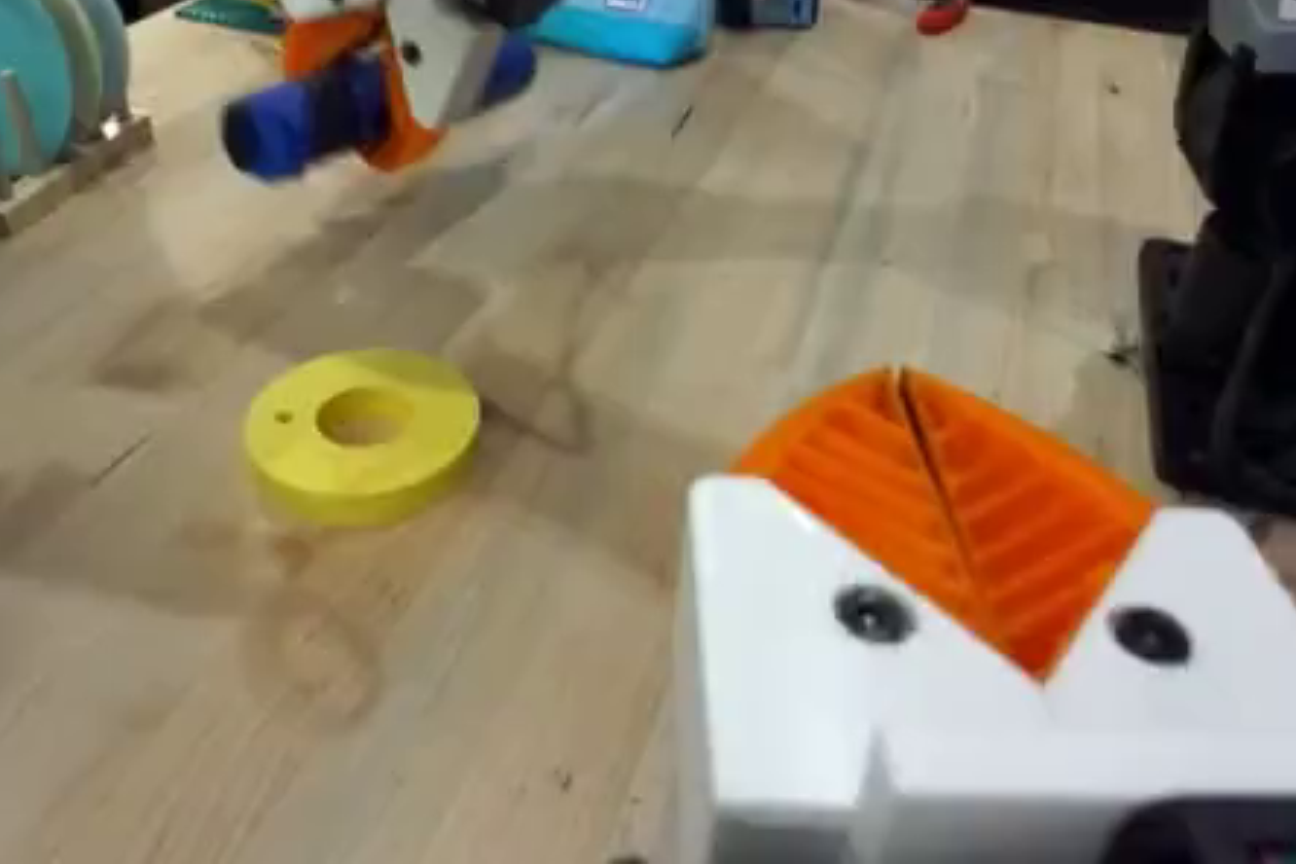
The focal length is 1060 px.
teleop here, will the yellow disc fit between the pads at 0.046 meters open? Nope.
